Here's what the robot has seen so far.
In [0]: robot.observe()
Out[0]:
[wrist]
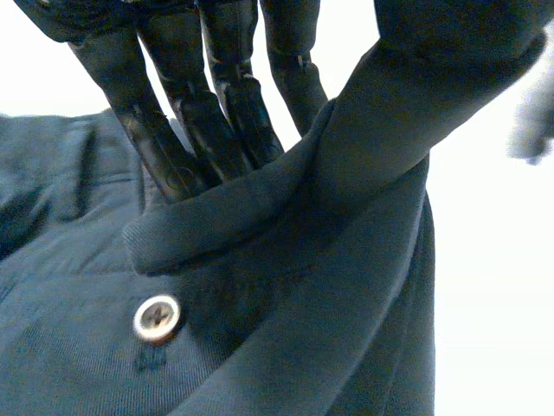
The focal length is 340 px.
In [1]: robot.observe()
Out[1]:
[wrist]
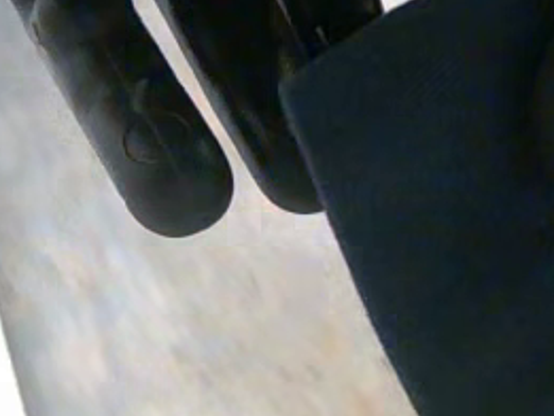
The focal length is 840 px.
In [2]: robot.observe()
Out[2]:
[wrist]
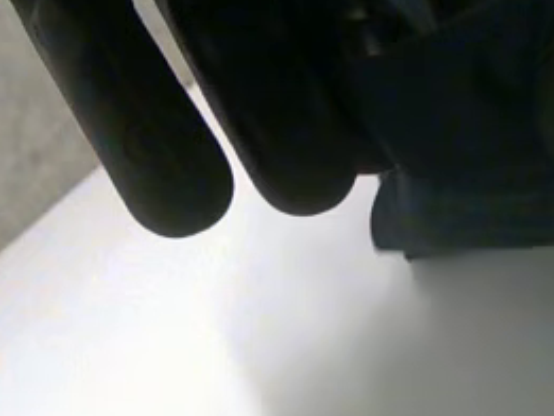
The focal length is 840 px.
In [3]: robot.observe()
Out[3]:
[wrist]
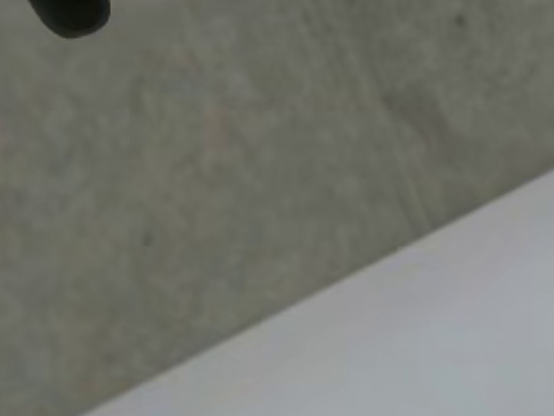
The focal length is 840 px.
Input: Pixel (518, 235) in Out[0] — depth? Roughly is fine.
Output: I'd estimate 0.55 meters.
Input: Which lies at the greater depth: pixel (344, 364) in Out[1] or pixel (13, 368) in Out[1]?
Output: The more distant is pixel (13, 368) in Out[1].
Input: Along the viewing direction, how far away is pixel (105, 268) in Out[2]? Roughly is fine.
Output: Somewhere near 0.39 meters.
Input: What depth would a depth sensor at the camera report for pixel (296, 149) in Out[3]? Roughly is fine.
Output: 0.68 meters from the camera.
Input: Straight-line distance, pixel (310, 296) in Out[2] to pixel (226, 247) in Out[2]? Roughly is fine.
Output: Estimated: 0.07 meters.
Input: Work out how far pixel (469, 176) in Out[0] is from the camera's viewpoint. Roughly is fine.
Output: It's roughly 0.77 meters from the lens.
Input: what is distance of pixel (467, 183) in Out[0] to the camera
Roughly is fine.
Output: 0.77 meters.
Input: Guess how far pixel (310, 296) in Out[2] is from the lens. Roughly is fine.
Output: About 0.25 meters from the camera.
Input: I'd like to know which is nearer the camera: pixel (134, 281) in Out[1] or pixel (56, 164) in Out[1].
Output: Should be pixel (134, 281) in Out[1].
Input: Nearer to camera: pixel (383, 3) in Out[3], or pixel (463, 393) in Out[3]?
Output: Looks like pixel (463, 393) in Out[3].
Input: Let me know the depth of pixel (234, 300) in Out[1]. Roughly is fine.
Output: The camera is 0.70 meters from pixel (234, 300) in Out[1].
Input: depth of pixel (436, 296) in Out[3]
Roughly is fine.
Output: Close to 0.54 meters.
